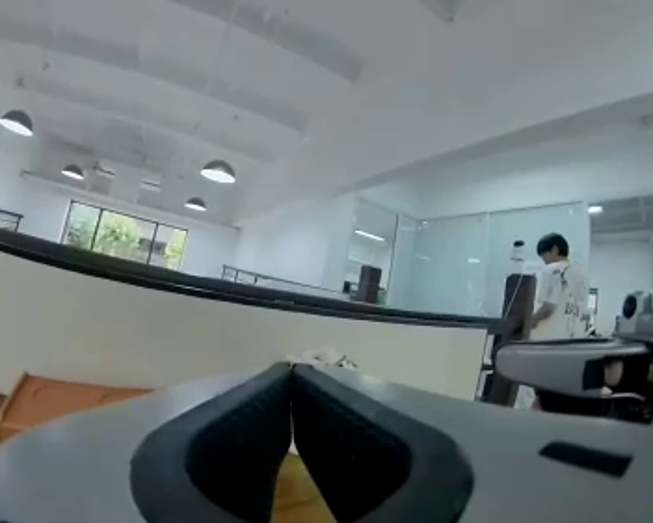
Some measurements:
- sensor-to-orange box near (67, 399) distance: 1.0 ft
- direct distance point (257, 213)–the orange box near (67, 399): 16.3 ft
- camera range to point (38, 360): 1.0 ft
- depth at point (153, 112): 11.9 ft
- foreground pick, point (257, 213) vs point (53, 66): point (53, 66)
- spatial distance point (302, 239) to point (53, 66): 15.2 ft
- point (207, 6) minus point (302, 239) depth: -6.4 ft
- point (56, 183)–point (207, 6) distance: 14.5 ft
